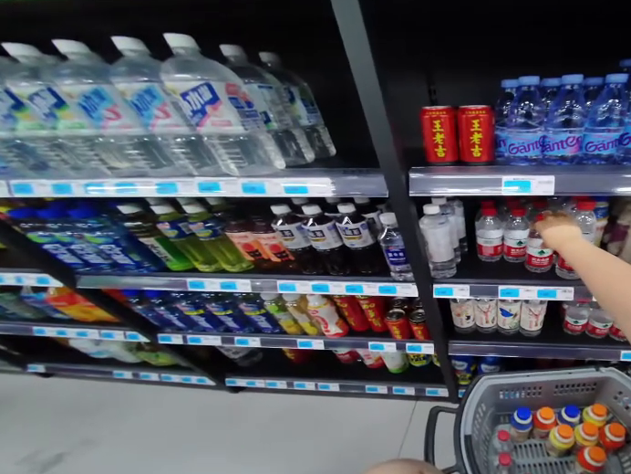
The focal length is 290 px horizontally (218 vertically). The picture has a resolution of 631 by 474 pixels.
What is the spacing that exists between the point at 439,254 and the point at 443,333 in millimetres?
321

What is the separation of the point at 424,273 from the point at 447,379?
58.2 cm

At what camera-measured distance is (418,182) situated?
0.472 meters

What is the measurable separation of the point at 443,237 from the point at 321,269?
313 millimetres

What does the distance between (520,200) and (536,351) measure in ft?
2.038

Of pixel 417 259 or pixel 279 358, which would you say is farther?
pixel 279 358

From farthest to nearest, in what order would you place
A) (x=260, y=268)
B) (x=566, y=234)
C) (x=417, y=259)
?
(x=260, y=268)
(x=417, y=259)
(x=566, y=234)

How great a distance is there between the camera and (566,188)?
0.423m

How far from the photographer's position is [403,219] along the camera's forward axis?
0.506m

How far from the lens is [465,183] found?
1.401 ft

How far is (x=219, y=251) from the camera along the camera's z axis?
890mm

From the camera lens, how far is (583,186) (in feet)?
1.318

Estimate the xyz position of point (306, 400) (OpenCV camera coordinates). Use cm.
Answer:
(-6.0, 86.3, 126.9)

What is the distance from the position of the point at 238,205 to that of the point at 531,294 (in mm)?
714

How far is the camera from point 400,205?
492 mm

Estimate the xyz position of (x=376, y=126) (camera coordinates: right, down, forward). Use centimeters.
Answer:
(7.6, -19.8, 43.5)

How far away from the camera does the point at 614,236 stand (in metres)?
0.467

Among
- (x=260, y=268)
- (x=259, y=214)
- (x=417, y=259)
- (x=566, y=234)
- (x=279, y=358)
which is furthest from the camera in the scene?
(x=279, y=358)

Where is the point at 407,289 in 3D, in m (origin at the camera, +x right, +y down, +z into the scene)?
(0.174, 0.148, 0.636)

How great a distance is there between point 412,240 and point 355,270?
8.73 inches

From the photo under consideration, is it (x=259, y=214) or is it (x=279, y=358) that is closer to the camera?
(x=259, y=214)

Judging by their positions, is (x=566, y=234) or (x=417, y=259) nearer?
(x=566, y=234)

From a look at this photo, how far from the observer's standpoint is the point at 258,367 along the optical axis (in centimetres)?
147.8
